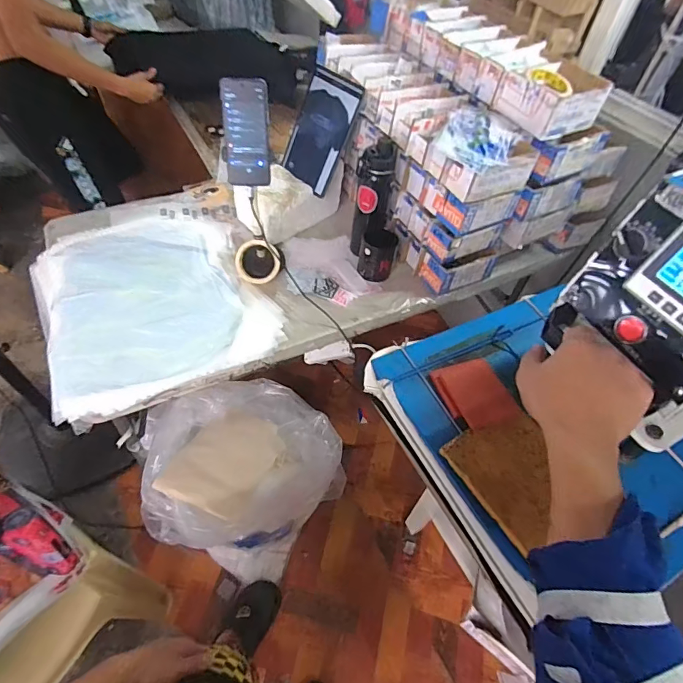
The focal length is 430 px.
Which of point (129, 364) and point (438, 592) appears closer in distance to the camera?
point (129, 364)

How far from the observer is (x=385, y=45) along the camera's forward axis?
1.098 m

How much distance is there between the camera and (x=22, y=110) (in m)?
1.366

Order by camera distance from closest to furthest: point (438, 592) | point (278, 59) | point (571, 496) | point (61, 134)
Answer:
point (571, 496), point (438, 592), point (61, 134), point (278, 59)

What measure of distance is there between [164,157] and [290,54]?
2.869 ft

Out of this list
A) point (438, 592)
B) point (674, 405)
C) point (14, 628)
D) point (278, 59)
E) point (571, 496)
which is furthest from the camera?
point (278, 59)

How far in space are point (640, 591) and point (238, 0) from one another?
105.35 inches

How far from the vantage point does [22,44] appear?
1.239m

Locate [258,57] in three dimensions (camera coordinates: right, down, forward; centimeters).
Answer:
(-34.3, -117.0, 178.3)

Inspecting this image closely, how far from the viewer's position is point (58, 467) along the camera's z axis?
55.29 inches

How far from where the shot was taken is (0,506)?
2.809 ft

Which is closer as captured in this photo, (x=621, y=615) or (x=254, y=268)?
(x=621, y=615)

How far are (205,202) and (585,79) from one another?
92.0 centimetres

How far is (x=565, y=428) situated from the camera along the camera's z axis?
0.367 meters

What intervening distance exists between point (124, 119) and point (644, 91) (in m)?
2.091

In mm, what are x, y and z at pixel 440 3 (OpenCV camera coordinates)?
(255, -869, 1113)

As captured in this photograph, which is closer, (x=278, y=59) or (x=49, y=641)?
(x=49, y=641)

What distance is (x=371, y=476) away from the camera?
1579 mm

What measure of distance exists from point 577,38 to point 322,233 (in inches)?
31.30

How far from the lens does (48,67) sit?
51.68 inches

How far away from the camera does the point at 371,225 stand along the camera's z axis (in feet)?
3.263

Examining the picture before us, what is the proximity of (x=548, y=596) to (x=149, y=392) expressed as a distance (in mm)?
685

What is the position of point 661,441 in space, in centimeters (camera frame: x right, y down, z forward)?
(38.8, 12.1, 52.4)
